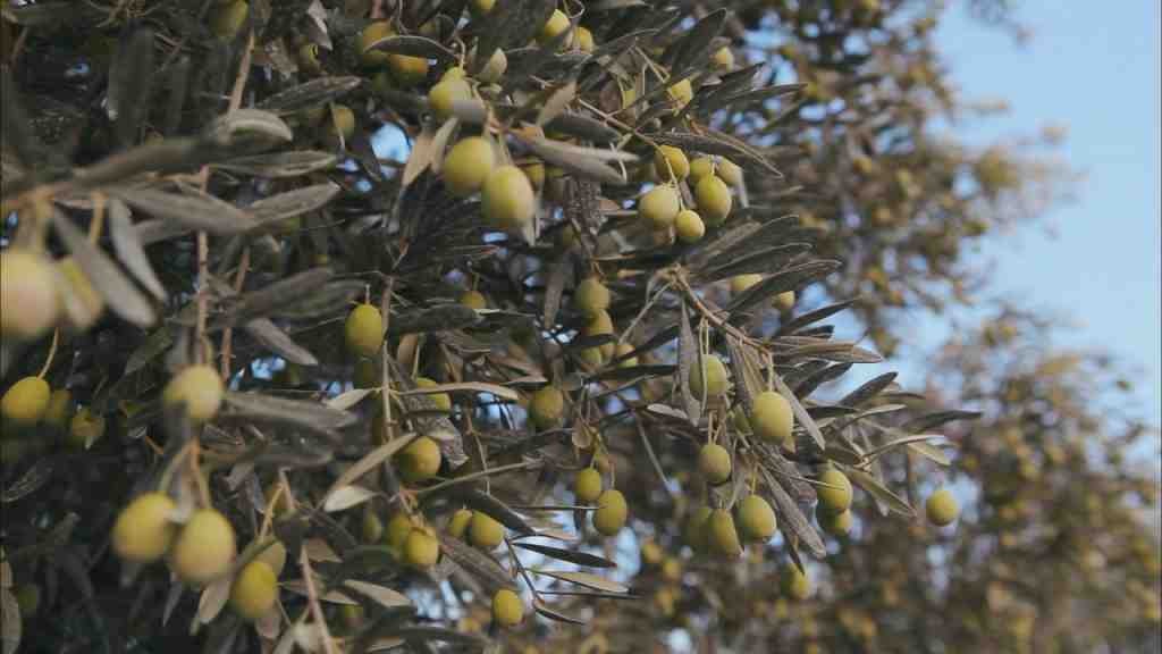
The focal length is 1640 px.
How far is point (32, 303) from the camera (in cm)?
43.1
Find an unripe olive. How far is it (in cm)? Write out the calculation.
Pixel: (203, 548)
Opposite edges: (187, 583), (220, 513)
Size in pixels = √((220 - 187)² + (583 - 513)²) = 77 px
Real size ≈ 2.2 cm
Depth = focal length · real size / size in pixels = 1640 · 2.2 / 77 = 46.9 cm
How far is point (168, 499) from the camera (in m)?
0.481
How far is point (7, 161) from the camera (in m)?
0.490
